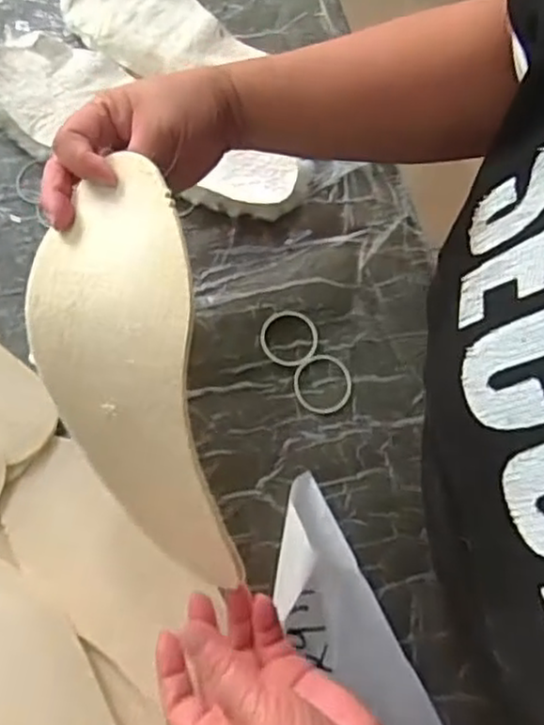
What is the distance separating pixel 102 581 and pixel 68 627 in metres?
0.032

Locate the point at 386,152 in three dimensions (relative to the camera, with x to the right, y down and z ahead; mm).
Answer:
(73, -136, 436)

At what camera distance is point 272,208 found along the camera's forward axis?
0.541 m

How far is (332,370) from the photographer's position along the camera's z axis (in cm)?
53.7

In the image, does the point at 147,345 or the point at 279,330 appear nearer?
the point at 147,345

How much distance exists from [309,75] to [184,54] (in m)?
0.215

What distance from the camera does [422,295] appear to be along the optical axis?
55.5 centimetres

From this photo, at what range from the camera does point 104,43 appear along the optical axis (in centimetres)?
55.1

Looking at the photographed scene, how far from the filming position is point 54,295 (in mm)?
378

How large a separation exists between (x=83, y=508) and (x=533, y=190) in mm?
360

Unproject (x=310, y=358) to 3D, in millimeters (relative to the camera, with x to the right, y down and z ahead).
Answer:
(27, -8, 538)

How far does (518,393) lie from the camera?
0.256m

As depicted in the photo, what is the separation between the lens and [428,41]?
38.7 cm

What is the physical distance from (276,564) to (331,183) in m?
0.284

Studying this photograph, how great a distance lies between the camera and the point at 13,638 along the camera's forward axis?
18.28 inches

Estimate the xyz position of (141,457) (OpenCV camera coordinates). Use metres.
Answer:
(-0.073, 0.048, 0.402)

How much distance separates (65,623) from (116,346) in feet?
0.655

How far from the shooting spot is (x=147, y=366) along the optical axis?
1.231 ft

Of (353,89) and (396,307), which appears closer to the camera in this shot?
(353,89)

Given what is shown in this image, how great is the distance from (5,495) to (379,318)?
29.4 cm

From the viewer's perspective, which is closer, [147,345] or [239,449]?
[147,345]
